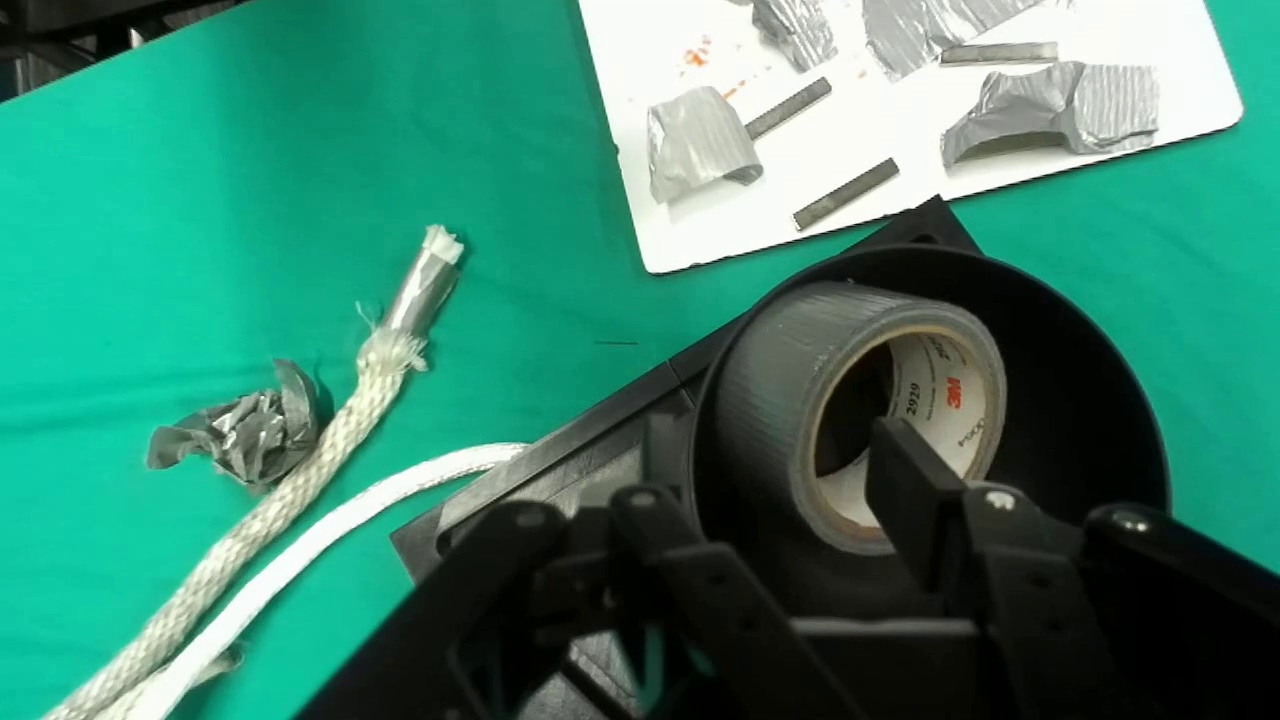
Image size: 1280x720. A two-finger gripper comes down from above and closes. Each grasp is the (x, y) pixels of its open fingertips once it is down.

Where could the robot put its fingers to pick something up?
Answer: [[630, 157], [778, 145]]

